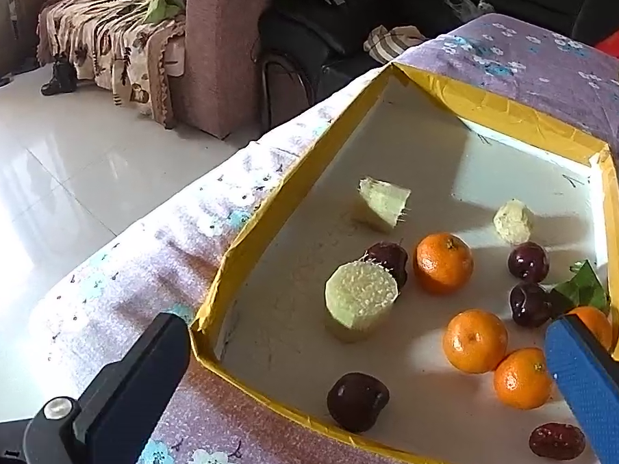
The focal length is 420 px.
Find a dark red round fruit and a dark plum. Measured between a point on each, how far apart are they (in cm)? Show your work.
Dark red round fruit: pixel (388, 256), depth ~ 24.4 cm
Dark plum: pixel (528, 300), depth ~ 23.7 cm
Offset across the image ~ 9.0 cm
Depth offset = 24.4 - 23.7 = 0.7 cm
Straight-line distance = sqrt(offset across the image**2 + depth offset**2) = sqrt(9.0**2 + 0.7**2) = 9.0 cm
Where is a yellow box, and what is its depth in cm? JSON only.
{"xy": [483, 108], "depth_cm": 38.9}
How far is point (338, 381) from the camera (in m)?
0.19
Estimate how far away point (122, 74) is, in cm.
156.1
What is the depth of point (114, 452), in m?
0.06
